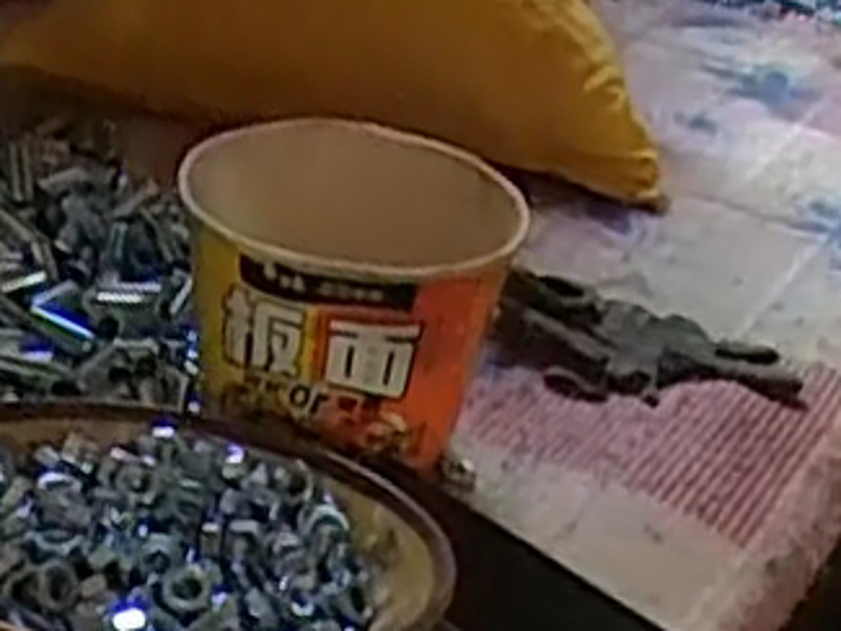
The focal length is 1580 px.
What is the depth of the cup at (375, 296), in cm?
68.4
